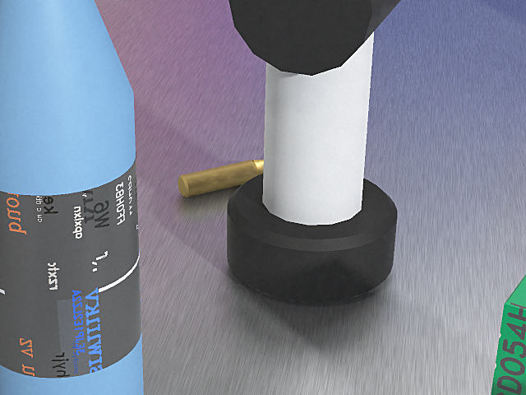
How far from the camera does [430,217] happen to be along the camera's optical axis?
604mm

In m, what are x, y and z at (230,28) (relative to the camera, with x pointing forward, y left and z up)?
(0.870, 0.025, 0.132)

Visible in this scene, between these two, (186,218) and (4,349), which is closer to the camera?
(4,349)

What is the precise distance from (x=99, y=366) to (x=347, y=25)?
0.562 ft

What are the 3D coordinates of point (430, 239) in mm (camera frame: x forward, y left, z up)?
(583, -88, -22)

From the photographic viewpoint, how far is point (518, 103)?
0.749 meters

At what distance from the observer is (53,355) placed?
40.1 centimetres

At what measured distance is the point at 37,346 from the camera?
0.400 metres

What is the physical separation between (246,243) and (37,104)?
0.184 meters

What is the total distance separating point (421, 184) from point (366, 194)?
97mm

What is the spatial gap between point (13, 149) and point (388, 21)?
1.881 feet

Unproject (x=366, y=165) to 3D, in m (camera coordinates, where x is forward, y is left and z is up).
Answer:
(0.659, -0.062, 0.019)

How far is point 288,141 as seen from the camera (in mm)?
507

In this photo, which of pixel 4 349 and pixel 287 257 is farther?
pixel 287 257

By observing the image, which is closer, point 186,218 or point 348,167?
point 348,167

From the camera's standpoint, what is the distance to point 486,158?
26.46 inches

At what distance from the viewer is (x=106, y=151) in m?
0.375

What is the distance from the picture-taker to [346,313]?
519 millimetres

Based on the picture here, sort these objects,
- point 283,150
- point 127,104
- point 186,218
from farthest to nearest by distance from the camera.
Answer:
point 186,218 → point 283,150 → point 127,104

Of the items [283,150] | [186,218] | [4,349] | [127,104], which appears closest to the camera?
[127,104]

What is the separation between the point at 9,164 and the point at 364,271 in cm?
20.8

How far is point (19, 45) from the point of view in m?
0.357

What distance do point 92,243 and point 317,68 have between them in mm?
140
